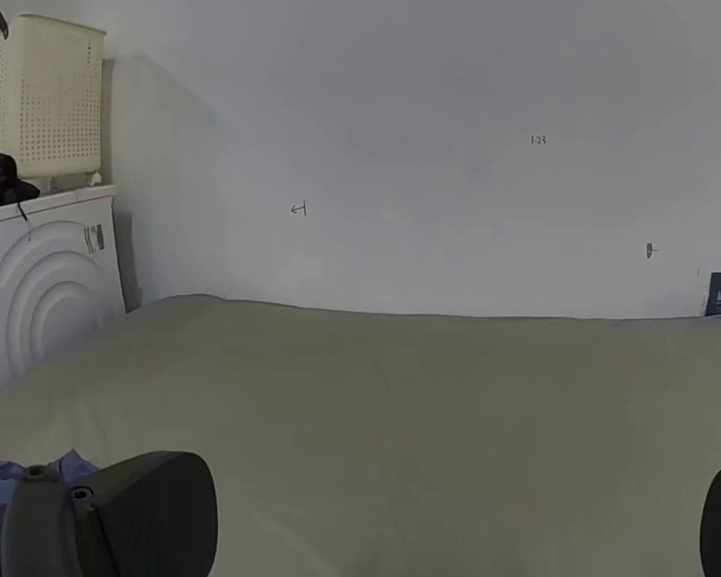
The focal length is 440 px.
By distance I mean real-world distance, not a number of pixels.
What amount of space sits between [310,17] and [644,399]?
1.209 m

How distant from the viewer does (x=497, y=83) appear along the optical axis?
0.977 meters

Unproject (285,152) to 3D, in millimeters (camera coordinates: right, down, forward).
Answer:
(-218, -368, 1164)

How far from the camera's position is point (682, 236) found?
3.144ft

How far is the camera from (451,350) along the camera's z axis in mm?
895

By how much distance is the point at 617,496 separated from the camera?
16.82 inches

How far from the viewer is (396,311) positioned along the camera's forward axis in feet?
3.959

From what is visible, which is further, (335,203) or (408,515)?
(335,203)

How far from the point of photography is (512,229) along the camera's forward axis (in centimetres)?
107.0

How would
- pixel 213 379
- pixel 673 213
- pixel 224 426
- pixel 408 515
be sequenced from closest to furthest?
pixel 408 515, pixel 224 426, pixel 213 379, pixel 673 213

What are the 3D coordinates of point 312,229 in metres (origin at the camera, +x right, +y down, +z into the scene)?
(-0.135, -0.160, 1.203)

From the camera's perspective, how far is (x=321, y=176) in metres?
1.158

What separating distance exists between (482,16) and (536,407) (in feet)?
3.091

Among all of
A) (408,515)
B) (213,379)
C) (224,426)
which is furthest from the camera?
(213,379)

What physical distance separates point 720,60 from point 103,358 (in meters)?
1.735

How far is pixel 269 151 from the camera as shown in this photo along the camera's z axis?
1175mm

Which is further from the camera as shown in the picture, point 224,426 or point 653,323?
point 653,323

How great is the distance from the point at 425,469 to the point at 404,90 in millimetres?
900

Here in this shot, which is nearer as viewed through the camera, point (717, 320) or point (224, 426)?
point (224, 426)

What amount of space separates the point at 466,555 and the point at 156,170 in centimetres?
133.3

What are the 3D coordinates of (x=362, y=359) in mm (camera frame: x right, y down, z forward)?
(1, 143, 876)

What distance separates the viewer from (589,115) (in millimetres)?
940

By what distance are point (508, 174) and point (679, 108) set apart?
523 millimetres
